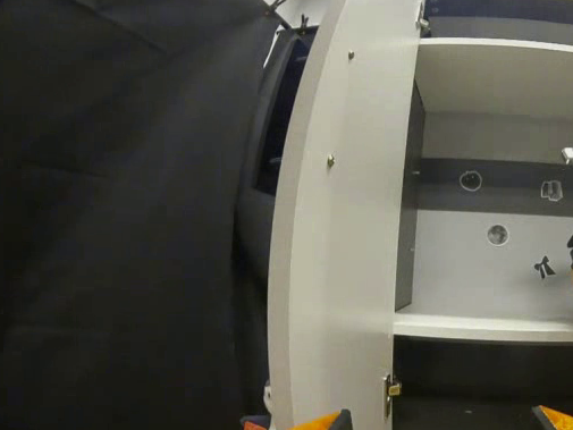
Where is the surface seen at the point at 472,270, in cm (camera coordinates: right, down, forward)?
(37.7, 12.9, 66.1)

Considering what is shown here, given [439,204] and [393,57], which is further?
[439,204]

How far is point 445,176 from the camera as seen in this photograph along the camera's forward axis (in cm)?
72.0

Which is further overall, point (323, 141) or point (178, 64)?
point (178, 64)

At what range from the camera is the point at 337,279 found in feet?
0.927

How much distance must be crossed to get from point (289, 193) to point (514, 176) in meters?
0.637

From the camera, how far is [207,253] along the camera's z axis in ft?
3.279

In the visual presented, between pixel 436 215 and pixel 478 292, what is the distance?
208 millimetres

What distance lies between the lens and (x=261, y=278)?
3.259 ft

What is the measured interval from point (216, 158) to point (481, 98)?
725 mm

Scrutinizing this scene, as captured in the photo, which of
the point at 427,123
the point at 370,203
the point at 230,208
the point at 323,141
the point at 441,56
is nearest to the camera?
the point at 323,141

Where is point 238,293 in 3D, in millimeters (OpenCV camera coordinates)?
(-147, 241, 1025)

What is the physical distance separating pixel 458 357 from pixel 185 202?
81.1cm

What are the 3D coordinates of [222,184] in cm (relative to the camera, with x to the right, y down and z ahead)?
(-18.9, -9.9, 104.5)

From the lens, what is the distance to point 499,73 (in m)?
0.535

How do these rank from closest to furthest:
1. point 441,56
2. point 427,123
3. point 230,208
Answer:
1. point 441,56
2. point 427,123
3. point 230,208

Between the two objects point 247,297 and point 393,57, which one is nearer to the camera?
point 393,57

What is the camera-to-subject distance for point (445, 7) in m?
0.637

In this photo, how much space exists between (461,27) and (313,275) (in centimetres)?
77.2

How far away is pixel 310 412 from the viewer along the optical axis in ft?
0.716

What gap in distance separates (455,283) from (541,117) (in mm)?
474

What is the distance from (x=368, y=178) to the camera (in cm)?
35.7

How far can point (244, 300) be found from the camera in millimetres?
1022
